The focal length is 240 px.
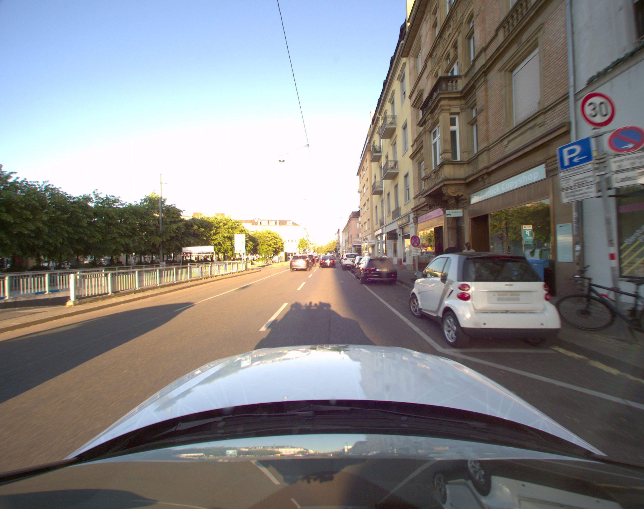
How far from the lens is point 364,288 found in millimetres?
11073

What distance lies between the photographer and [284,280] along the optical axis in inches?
607

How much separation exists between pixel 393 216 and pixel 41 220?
87.1 feet

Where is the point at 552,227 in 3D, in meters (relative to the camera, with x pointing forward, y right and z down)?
(6.70, 6.29, -0.71)

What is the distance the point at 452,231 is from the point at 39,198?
89.4 ft

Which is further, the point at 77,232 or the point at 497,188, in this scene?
the point at 77,232

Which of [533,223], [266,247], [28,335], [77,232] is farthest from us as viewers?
[266,247]

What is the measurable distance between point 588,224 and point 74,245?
29.6 metres

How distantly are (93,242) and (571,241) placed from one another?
30376 millimetres

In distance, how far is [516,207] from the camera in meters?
8.84

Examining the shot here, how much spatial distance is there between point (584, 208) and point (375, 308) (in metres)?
5.69

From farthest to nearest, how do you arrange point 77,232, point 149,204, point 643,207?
point 149,204
point 77,232
point 643,207

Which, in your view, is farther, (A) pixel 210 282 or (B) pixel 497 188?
(A) pixel 210 282

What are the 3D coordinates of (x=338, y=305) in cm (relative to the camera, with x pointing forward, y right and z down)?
(740, 36, 159)

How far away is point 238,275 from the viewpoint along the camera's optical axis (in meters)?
21.1

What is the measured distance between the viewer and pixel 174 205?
92.5 feet

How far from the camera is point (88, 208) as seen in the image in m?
20.7

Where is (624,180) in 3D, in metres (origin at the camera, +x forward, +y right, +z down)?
(3.67, 4.54, -1.09)

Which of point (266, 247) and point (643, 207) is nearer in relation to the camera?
point (643, 207)

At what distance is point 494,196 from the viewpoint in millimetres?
8982

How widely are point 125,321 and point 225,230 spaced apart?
1253 inches

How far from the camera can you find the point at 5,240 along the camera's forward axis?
15.0 metres

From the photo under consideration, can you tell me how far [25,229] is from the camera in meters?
15.5
